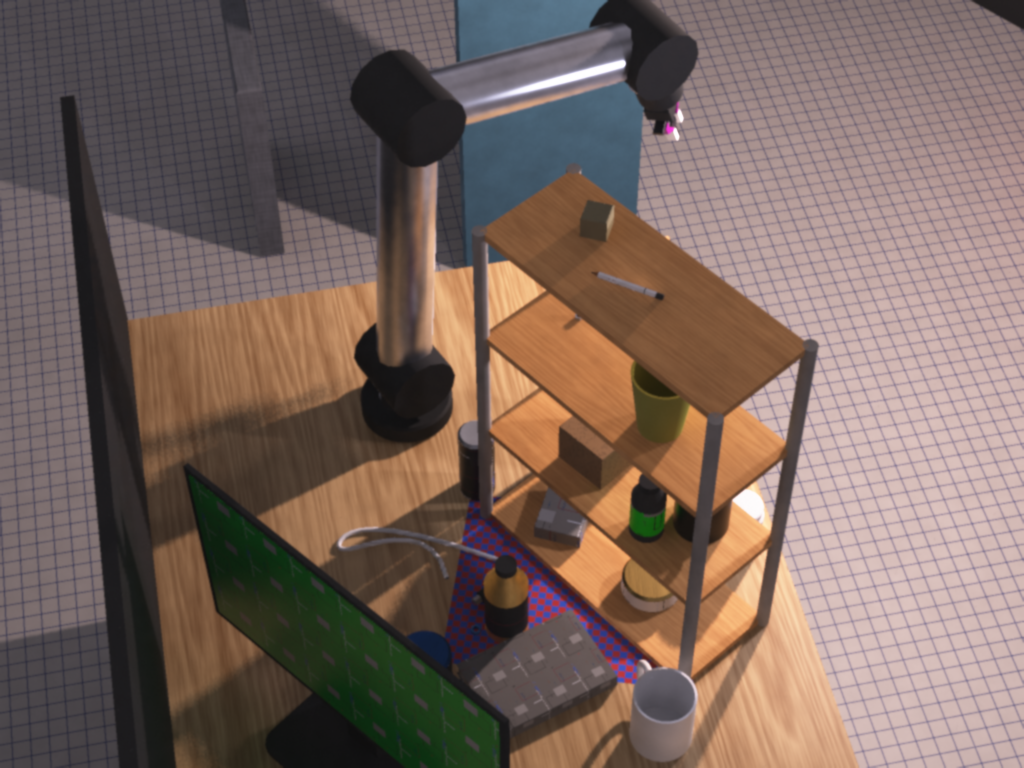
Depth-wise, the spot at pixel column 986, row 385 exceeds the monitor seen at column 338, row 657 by 5.4ft.
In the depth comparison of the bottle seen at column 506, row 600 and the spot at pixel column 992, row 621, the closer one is the bottle seen at column 506, row 600.
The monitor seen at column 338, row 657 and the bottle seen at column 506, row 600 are 1.0ft apart.
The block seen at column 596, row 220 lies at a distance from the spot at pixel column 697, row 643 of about 2.2ft.
